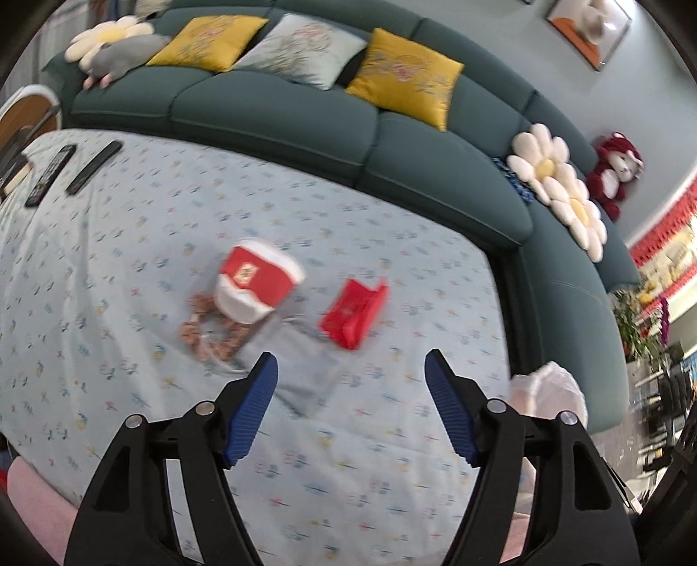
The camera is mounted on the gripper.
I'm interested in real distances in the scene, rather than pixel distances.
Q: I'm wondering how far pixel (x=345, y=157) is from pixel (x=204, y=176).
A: approx. 49.3 centimetres
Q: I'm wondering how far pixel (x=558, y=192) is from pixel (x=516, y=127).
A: approx. 41.1 centimetres
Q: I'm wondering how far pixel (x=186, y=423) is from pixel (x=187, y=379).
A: approx. 20.4 centimetres
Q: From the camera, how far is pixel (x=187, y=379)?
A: approx. 22.4 centimetres
